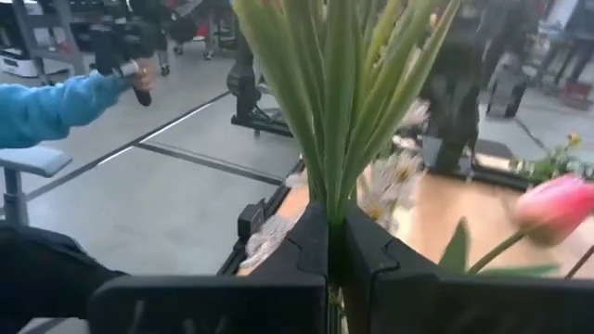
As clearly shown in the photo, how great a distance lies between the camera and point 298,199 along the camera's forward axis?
657 millimetres

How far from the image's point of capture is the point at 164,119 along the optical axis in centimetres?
288.4

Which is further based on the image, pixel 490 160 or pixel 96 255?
pixel 96 255

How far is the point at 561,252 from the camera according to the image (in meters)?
0.581

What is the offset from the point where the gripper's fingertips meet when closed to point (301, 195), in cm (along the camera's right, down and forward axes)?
(0.1, 4.8, 55.9)

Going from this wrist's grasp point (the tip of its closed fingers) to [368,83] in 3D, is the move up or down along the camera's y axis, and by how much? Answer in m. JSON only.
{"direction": "up", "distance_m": 0.045}

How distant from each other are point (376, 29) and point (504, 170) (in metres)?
0.899

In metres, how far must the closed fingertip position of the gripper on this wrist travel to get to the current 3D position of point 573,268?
0.682

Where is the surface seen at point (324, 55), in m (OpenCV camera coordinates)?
(0.009, -0.034, 0.094)

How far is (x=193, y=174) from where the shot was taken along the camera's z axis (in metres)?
2.134

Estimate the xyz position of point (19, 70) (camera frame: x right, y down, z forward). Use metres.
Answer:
(-2.880, -0.983, 3.116)

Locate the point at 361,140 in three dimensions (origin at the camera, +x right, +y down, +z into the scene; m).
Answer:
(0.022, -0.008, 0.101)

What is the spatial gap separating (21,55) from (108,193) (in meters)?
2.330

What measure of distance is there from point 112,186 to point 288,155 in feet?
4.198

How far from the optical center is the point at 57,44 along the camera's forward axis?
294.2 centimetres

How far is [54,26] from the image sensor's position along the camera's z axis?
9.350ft

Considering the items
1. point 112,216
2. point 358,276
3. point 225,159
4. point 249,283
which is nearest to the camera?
point 249,283

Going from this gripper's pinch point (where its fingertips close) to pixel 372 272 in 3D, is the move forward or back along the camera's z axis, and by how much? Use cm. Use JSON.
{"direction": "back", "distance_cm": 5.0}

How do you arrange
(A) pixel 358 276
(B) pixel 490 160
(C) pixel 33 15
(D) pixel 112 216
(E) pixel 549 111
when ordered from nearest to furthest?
(A) pixel 358 276 < (B) pixel 490 160 < (D) pixel 112 216 < (C) pixel 33 15 < (E) pixel 549 111

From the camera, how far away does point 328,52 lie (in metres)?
0.093

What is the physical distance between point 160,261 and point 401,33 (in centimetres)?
162.9

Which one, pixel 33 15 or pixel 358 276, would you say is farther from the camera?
pixel 33 15

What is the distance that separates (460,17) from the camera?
0.459 metres

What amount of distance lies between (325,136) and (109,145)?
107.23 inches

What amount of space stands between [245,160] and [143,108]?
1.464 meters

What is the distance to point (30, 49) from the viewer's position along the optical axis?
9.590ft

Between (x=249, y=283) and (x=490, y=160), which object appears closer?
(x=249, y=283)
